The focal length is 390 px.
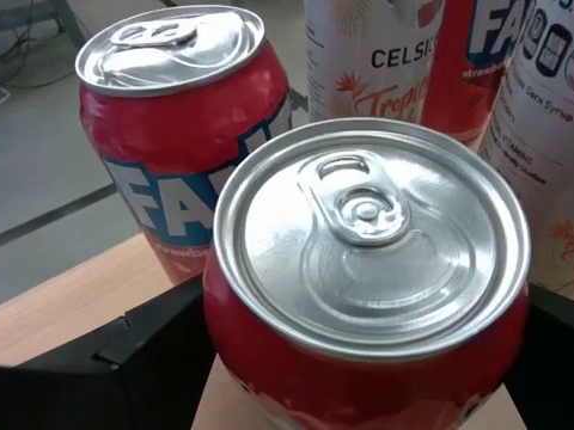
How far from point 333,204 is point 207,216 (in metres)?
0.065

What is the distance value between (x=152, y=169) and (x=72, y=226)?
5.724 ft

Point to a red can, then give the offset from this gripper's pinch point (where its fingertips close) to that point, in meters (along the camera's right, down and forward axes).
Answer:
(172,108), offset (-0.048, -0.048, -0.005)

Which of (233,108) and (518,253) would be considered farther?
(233,108)

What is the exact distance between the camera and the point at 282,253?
6.8 centimetres

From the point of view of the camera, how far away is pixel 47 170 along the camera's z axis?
189.4 centimetres

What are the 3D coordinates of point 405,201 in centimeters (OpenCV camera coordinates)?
(2.2, -0.3, 7.0)

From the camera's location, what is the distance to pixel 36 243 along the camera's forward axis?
1.596 meters

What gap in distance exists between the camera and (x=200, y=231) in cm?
13.1

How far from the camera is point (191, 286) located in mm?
93

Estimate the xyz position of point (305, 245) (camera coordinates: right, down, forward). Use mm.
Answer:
(3, 5, 68)

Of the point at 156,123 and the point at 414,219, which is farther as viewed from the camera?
the point at 156,123

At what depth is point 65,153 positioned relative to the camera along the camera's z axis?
1.976 meters

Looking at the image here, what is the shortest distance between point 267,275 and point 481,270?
1.42 inches

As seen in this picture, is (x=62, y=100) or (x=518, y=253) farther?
(x=62, y=100)

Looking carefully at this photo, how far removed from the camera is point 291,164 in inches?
3.14

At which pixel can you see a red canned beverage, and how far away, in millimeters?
(367, 239), 65 millimeters

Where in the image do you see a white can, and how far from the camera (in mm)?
[373,60], 148 mm

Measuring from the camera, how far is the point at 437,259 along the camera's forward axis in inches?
2.53

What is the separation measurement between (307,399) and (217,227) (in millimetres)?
33
